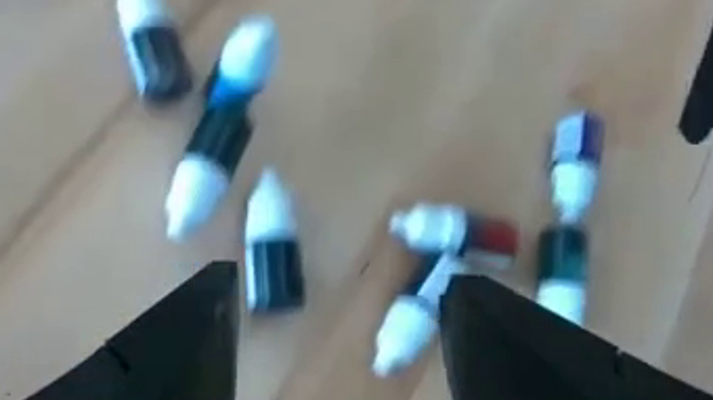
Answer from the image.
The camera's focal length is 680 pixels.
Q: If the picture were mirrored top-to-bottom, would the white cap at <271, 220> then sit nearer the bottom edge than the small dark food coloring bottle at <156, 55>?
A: no
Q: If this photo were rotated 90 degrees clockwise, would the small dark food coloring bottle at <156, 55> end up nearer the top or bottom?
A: top
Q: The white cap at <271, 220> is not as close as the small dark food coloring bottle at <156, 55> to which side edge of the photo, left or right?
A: left
